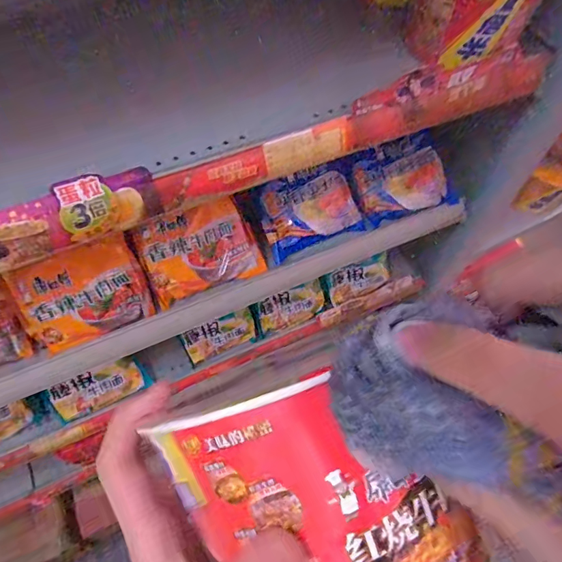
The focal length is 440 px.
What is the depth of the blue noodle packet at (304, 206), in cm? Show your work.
Endpoints: (255, 231), (352, 192)
Real span ≈ 15.3 cm
Span in the image = √((352 − 255)² + (231 − 192)²) = 105 px
Depth = focal length × real span ÷ span in the image = 440 × 15.3 ÷ 105 = 64.1 cm
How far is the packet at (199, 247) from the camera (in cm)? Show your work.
Endpoints: (144, 270), (251, 230)
Real span ≈ 15.3 cm
Span in the image = √((251 − 144)² + (270 − 230)²) = 114 px
Depth = focal length × real span ÷ span in the image = 440 × 15.3 ÷ 114 = 59.1 cm
